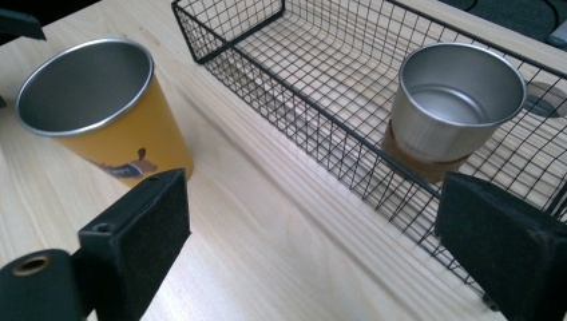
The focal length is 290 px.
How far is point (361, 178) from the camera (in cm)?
25.3
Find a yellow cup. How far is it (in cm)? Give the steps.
Location: (91, 103)
Edges: (70, 50), (123, 183)
Span in pixels = sqrt((123 - 70)**2 + (183 - 50)**2) = 143 px
Actual span ~ 10.0 cm
Distance from the camera = focal length * actual span / span in pixels = 290 * 10.0 / 143 = 20.3 cm
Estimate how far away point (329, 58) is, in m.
0.34
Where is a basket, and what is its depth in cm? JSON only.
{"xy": [305, 56], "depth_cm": 34.3}
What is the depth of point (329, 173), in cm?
25.9
